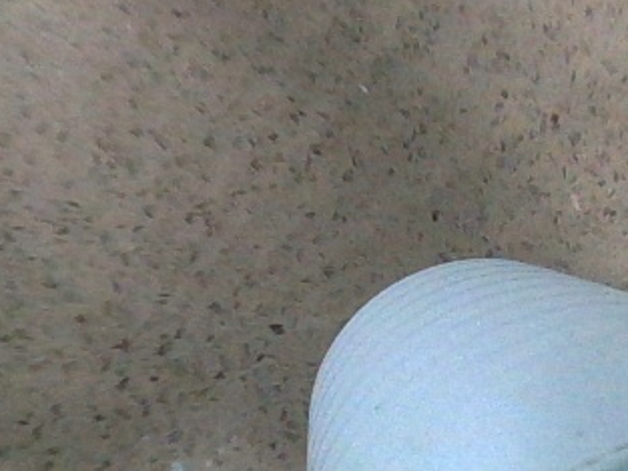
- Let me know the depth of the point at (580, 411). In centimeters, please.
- About 6.7 centimeters from the camera.
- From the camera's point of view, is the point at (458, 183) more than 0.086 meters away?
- Yes
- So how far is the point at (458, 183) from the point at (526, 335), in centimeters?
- Looks like 10.5 centimeters.
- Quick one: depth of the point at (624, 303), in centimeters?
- Estimated at 9.5 centimeters.
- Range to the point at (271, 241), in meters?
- 0.169 meters from the camera.
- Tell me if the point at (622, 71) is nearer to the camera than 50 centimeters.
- Yes
